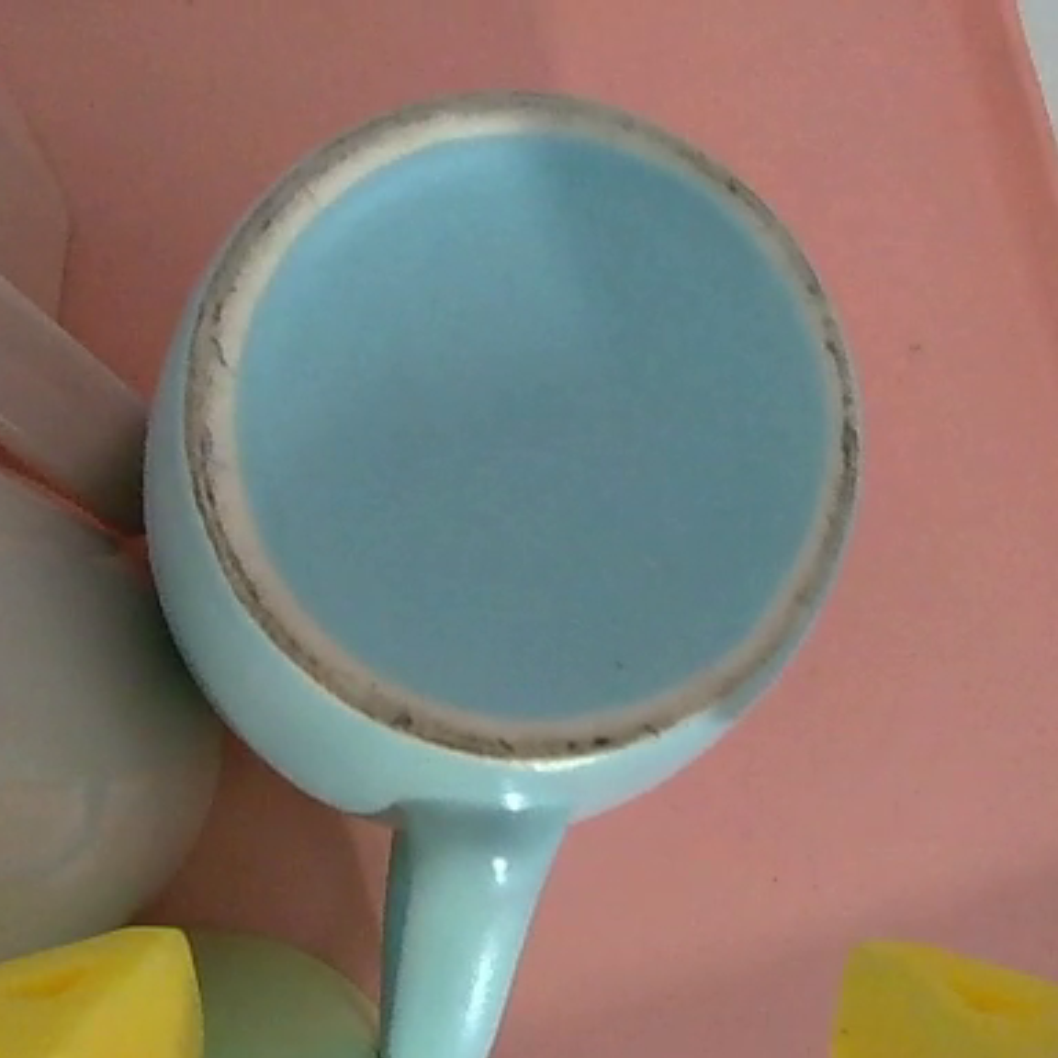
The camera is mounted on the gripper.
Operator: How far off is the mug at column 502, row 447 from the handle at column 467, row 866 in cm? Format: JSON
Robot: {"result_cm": 3.9}
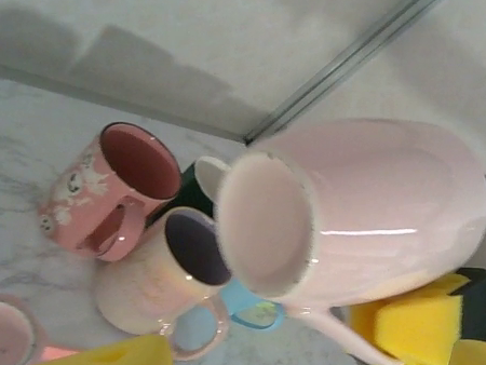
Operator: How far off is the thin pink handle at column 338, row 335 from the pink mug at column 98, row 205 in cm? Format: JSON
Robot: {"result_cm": 28.3}
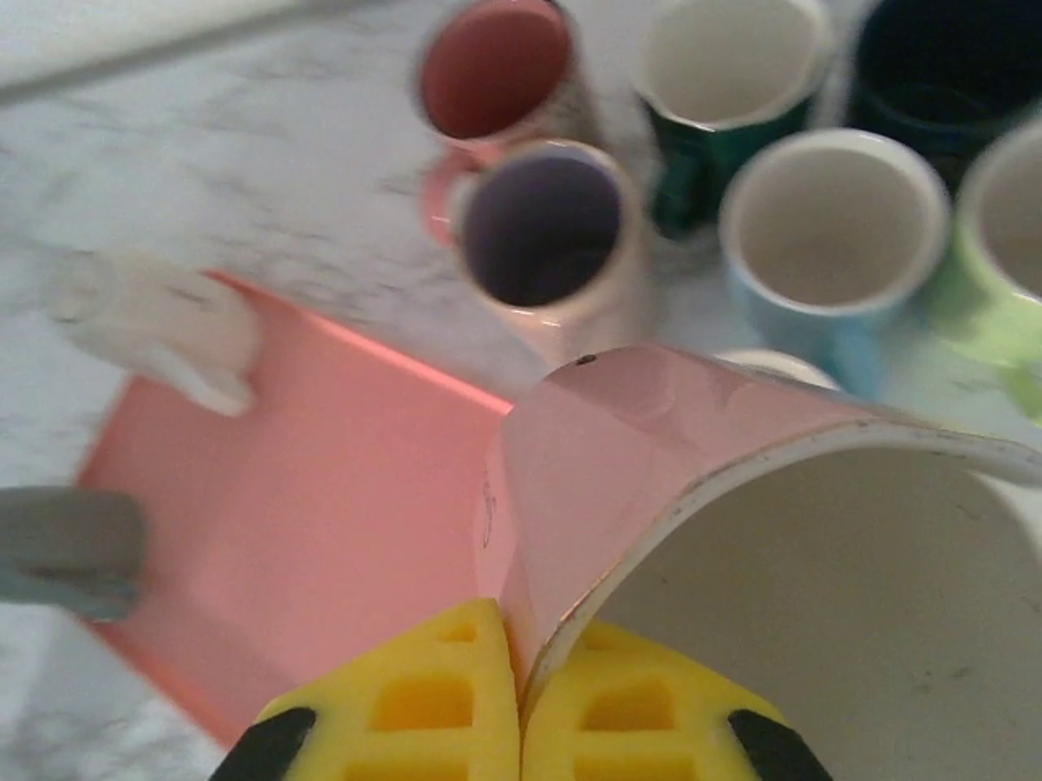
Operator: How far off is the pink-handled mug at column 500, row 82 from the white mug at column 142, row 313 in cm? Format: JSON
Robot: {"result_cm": 25.3}
